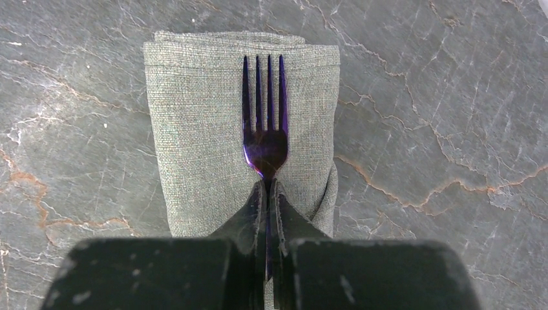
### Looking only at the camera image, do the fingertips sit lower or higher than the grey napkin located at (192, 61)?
lower

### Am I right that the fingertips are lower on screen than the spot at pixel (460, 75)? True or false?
true

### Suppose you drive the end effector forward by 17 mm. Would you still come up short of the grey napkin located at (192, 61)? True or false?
true

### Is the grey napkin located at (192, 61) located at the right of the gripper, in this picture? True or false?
false

